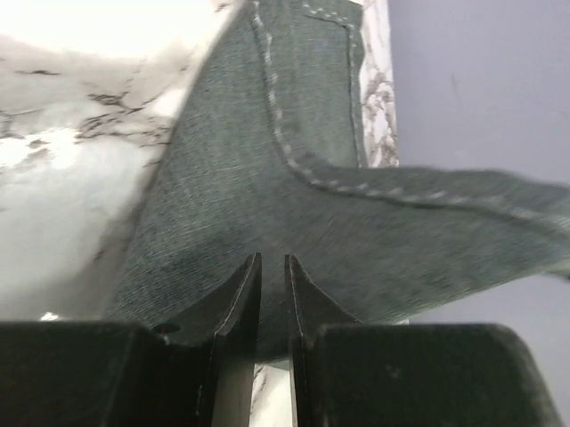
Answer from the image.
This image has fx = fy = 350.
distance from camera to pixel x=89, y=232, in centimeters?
It's 14.8 centimeters away.
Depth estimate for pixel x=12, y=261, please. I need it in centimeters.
Somewhere near 12.5 centimeters.
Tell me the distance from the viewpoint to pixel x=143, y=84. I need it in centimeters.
16.6 centimeters or so.
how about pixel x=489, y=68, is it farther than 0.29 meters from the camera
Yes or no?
Yes.
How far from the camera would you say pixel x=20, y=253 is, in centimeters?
Estimated at 12.7 centimeters.
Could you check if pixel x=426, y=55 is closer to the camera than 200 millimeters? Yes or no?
No.
